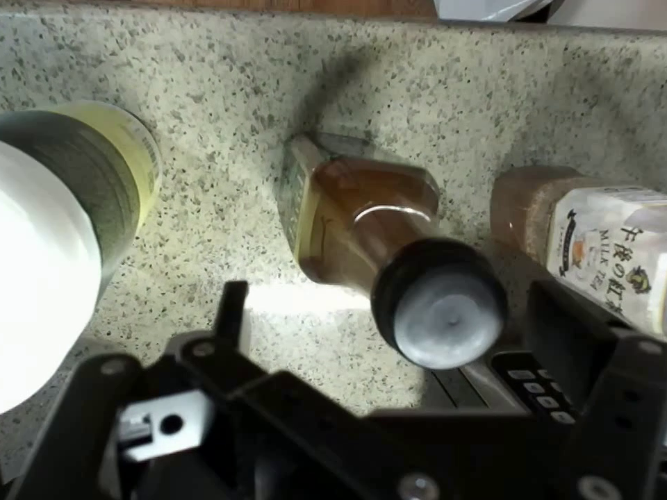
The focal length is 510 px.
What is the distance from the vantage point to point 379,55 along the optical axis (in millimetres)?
339

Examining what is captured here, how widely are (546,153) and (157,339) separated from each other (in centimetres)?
31.8

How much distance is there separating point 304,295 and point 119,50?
20.7cm

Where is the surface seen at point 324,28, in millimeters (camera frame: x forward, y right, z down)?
(326, -6, -142)

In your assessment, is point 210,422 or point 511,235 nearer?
point 210,422

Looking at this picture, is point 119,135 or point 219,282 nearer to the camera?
point 119,135

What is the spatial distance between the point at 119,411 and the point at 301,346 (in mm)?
309

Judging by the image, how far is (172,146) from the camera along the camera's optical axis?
1.081ft

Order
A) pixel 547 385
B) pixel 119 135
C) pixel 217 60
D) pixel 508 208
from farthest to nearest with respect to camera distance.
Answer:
1. pixel 508 208
2. pixel 547 385
3. pixel 217 60
4. pixel 119 135

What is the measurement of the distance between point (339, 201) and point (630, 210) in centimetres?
15.4

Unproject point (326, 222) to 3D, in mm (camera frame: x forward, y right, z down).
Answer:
(227, -4, -12)

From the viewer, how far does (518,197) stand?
35.3cm

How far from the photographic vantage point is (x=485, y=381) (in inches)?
13.59

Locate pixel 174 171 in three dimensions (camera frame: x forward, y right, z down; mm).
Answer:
(334, -107, -53)

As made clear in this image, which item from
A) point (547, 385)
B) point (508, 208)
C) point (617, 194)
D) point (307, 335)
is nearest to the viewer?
point (617, 194)

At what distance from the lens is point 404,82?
0.348 m

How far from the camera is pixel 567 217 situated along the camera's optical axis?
0.301 m

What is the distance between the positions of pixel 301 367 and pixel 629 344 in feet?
0.998

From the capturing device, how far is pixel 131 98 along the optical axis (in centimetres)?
31.5

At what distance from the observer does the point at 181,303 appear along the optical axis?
0.365m

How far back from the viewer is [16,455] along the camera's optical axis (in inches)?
14.86

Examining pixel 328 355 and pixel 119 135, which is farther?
pixel 328 355

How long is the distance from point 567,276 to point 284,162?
0.187m
